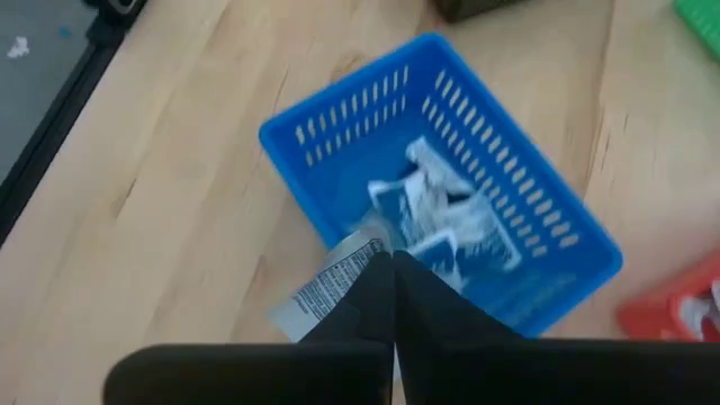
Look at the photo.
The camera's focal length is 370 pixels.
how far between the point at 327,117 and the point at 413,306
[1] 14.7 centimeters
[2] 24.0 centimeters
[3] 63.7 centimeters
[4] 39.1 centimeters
[1]

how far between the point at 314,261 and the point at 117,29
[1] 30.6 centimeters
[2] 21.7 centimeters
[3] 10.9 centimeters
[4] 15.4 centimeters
[2]

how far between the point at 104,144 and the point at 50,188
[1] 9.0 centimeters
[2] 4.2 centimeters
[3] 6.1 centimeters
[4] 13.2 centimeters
[2]

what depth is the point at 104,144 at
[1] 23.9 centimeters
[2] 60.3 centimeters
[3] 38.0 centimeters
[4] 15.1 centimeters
[1]

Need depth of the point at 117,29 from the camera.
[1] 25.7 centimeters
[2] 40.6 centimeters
[1]

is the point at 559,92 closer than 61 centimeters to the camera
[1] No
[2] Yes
[2]

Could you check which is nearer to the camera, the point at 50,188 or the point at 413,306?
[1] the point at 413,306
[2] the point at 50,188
[1]

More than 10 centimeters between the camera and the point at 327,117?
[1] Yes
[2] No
[1]

